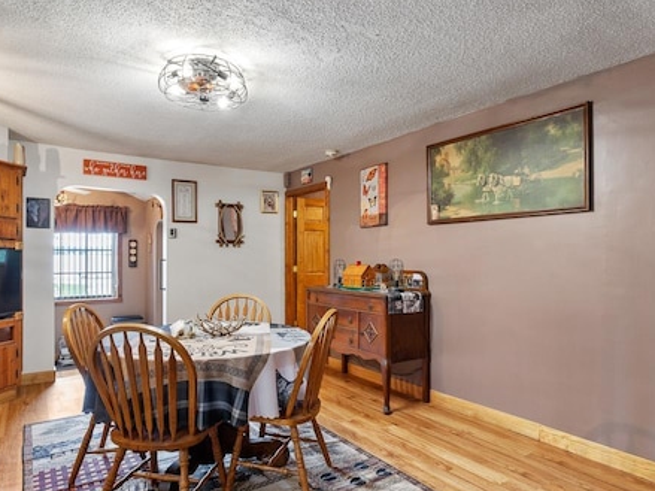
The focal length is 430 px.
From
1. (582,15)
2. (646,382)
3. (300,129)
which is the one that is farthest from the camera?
(300,129)

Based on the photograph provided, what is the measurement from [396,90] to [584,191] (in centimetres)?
136

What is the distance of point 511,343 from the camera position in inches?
122

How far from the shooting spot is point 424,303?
3673mm

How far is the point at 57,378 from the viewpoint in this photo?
4305 millimetres

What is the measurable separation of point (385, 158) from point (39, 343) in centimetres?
383

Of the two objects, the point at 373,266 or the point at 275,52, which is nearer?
the point at 275,52

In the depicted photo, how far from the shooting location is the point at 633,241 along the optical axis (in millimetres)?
2502

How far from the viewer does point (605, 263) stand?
262 cm

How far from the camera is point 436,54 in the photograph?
242cm

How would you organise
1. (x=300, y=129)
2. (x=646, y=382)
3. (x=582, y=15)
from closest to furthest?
(x=582, y=15), (x=646, y=382), (x=300, y=129)

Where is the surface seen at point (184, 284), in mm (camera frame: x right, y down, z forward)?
(-1696, 462, 4971)

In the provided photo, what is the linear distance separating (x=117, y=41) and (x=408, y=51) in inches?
61.3

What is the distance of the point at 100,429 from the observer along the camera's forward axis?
3095mm

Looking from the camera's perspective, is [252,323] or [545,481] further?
[252,323]

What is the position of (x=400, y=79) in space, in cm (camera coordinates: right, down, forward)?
(47, -106, 277)

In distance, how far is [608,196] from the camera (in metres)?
2.61

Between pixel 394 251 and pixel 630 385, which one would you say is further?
pixel 394 251

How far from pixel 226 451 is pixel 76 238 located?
5.90m

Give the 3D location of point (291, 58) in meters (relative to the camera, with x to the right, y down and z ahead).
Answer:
(-0.21, -1.07, 2.46)

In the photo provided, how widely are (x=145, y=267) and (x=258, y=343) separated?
5726 millimetres

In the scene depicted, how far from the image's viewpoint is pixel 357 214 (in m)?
4.55

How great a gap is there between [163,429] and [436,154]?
293cm
